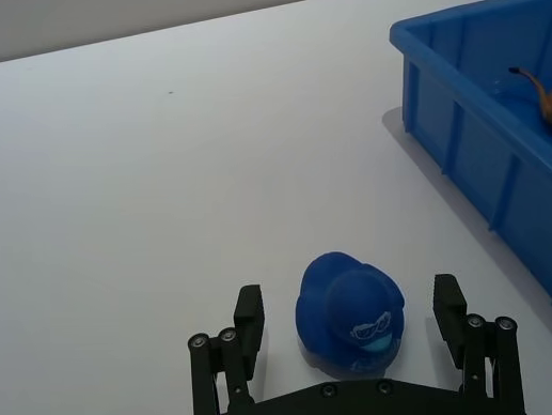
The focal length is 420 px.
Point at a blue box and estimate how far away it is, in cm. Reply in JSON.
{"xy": [471, 112], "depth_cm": 18.9}
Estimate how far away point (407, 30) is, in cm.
23.8
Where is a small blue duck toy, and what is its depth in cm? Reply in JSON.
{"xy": [350, 305], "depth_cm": 15.5}
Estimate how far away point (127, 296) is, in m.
0.20
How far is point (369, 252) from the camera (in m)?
0.22
